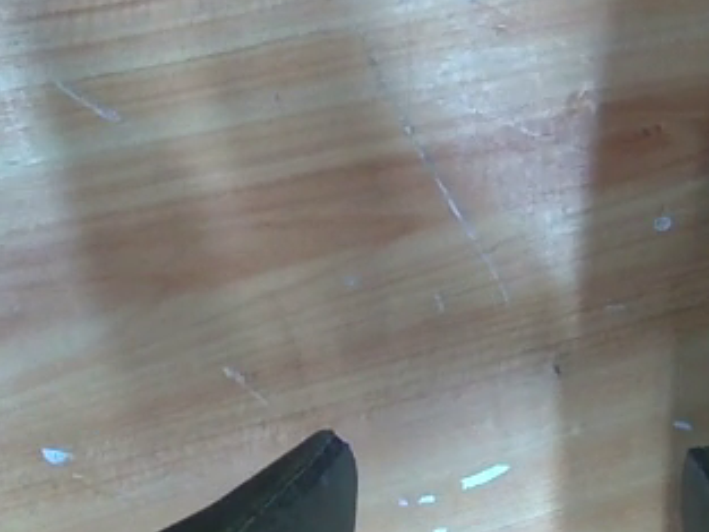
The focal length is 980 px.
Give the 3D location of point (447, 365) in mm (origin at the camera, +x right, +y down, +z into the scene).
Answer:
(16, 17, 163)

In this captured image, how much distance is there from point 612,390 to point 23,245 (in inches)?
3.85

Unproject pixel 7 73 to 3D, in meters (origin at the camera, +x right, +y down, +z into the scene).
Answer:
(-0.045, -0.025, 0.140)

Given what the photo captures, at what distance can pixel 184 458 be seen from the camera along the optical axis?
0.531 ft

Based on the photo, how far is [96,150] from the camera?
145 millimetres

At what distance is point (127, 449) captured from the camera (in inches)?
6.31

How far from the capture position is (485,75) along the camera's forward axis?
148mm

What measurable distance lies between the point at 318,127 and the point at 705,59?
62mm

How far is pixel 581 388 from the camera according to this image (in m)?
0.168

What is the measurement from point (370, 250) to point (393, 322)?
13 mm

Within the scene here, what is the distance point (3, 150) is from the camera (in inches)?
5.65

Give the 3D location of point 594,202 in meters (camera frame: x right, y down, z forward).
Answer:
(0.039, -0.010, 0.157)

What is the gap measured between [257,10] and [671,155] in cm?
6.9

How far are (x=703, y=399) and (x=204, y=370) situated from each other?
8.9 cm

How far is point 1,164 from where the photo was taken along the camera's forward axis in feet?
0.472

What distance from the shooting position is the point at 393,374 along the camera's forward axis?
16.2 centimetres

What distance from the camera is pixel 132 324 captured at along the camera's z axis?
0.154 m
